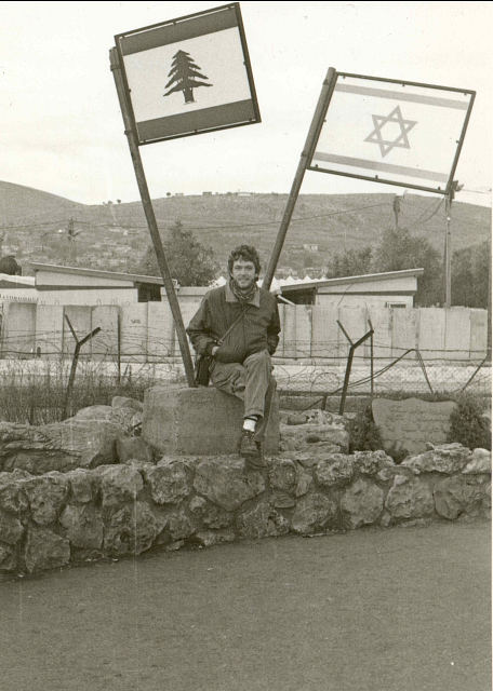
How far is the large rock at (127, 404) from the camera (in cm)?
954.7
